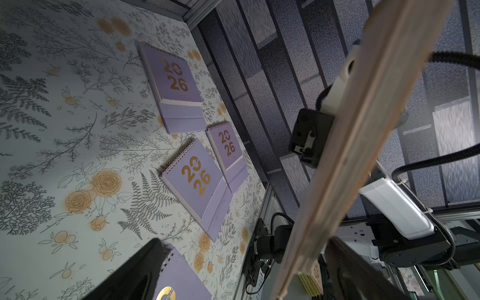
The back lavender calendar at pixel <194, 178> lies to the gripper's left.
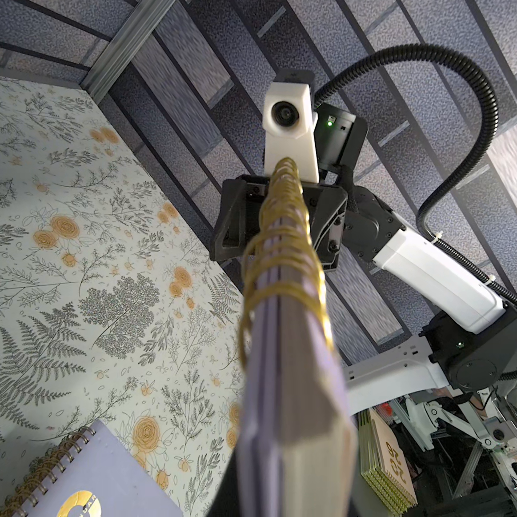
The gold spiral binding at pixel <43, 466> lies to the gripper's left.
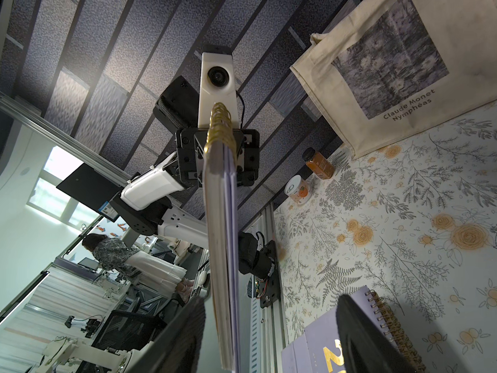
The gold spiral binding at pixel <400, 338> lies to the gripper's right.
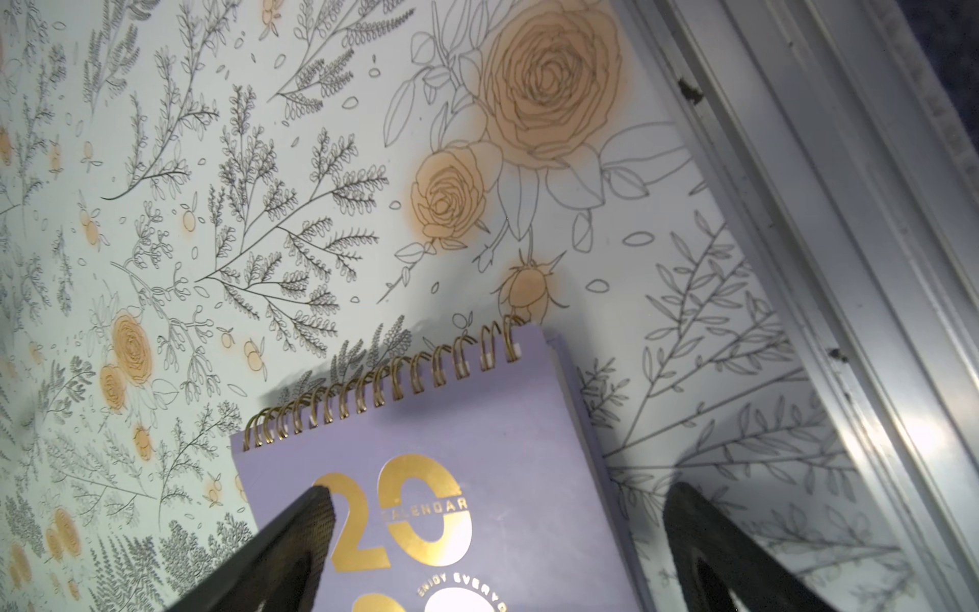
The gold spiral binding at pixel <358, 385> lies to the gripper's left.
